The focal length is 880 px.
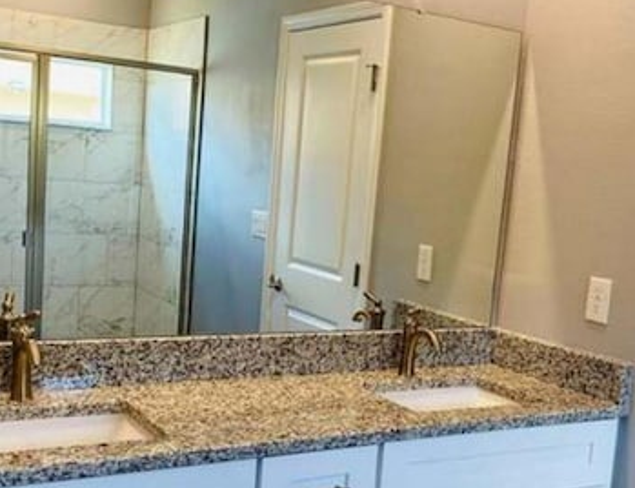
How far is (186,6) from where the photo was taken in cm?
211

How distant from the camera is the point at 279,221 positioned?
2317mm

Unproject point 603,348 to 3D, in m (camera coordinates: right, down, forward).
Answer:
(0.76, 0.28, 2.27)

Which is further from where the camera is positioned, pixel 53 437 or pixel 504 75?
pixel 504 75

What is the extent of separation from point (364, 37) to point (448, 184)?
0.49m

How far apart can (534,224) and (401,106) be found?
505mm

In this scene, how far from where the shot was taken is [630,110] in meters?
2.23

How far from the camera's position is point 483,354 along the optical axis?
8.50 feet

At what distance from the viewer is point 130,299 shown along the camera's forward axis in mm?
2117

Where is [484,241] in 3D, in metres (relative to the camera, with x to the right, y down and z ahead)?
(0.49, -0.01, 2.57)

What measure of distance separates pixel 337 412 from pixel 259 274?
475 millimetres

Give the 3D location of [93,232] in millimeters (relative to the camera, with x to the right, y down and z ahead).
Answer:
(-515, -25, 2079)

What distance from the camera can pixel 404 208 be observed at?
99.1 inches

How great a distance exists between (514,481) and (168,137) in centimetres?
117

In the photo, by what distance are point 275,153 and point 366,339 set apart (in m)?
0.57

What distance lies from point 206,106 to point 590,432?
49.5 inches

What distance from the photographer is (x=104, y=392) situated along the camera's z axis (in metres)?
2.03

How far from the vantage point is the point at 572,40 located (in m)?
2.40

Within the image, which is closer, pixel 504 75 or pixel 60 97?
pixel 60 97

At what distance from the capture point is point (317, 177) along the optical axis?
7.79ft

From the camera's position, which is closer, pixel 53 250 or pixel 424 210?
pixel 53 250
